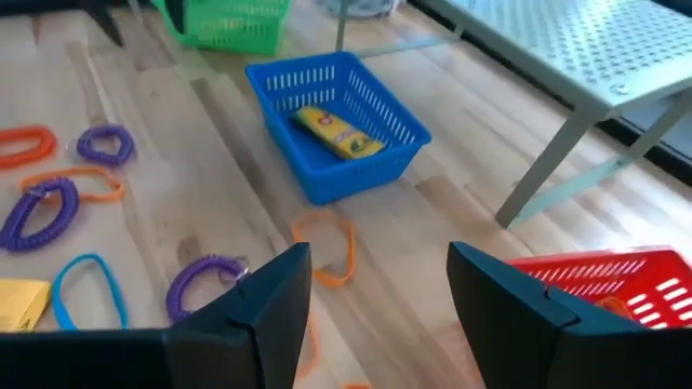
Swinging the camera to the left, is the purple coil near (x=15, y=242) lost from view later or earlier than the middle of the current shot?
later
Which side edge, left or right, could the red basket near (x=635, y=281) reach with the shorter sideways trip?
right
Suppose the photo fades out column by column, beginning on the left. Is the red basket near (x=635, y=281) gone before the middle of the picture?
no
